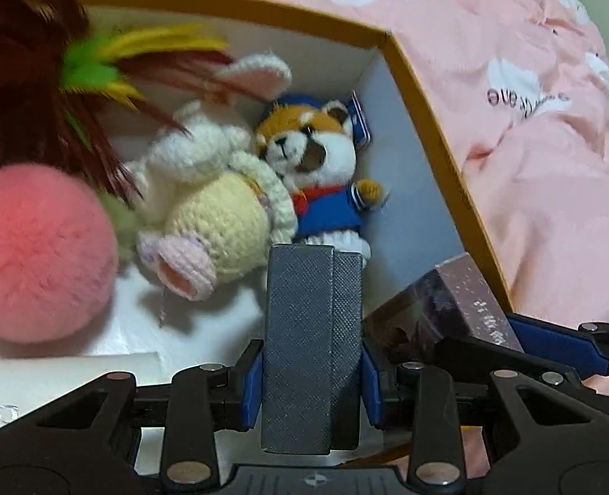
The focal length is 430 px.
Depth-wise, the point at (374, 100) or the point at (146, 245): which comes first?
the point at (146, 245)
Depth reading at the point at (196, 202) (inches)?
7.3 inches
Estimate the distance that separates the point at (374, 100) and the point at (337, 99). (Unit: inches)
1.2 inches
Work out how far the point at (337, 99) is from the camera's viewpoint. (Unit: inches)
10.6 inches
